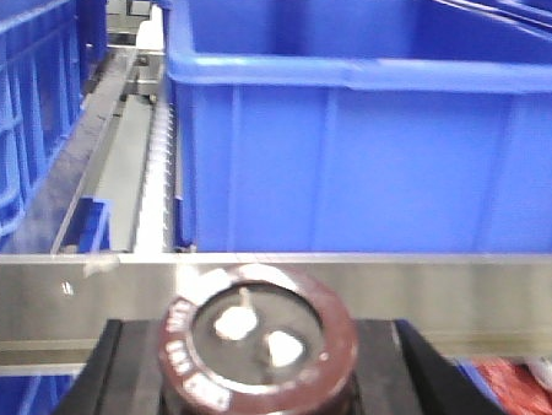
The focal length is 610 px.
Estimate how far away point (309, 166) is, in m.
0.45
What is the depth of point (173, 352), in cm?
8.7
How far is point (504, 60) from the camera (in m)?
0.66
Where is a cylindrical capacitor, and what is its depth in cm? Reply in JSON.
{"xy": [258, 350], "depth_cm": 9.0}
